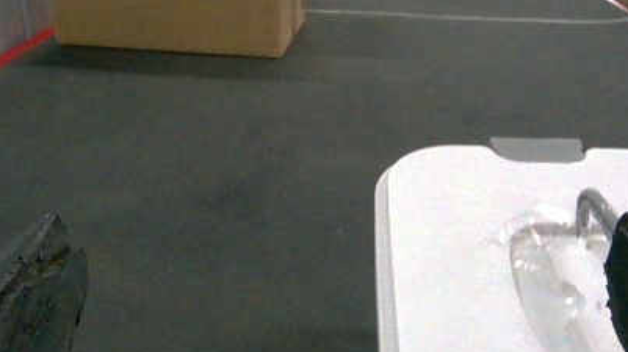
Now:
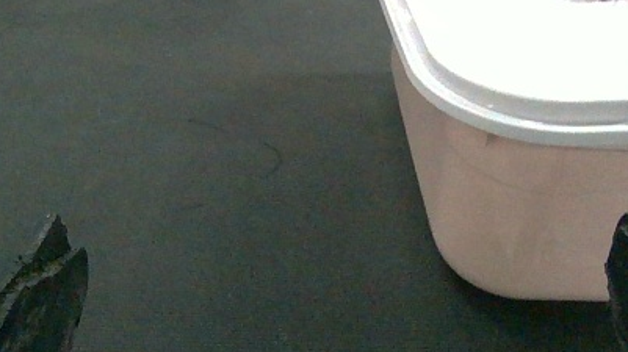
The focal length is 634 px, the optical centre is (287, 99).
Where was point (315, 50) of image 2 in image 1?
[338, 290]
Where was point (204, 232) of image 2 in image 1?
out of view
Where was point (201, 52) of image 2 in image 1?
[214, 286]
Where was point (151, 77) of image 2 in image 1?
[155, 322]
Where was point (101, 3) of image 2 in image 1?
[125, 207]
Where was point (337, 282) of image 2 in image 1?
out of view
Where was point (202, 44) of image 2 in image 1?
[218, 274]
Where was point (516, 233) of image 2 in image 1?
out of view
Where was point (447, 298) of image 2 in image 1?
out of view
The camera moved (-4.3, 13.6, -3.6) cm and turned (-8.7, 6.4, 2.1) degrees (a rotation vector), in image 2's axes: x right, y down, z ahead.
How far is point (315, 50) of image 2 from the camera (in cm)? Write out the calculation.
Same point in image 1: (338, 290)
Lens distortion: small
Without the rotation = (338, 290) rotated by (8.7, -6.4, -2.1) degrees = (271, 188)
Parallax in y = 188 - 50 = 138 px
Pixels from centre = 188 - 99 = 89 px
Depth = (focal length · move down - pixels from centre · move ahead) / parallax = (634 · 13.6 - 89 · (-3.6)) / 138 = (8622.4 - (-320.4)) / 138 = 8942.8 / 138 = 64.8 cm
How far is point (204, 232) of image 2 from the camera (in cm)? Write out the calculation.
Same point in image 1: out of view, so can't triangulate
Depth by eye ≈ 40.8 cm
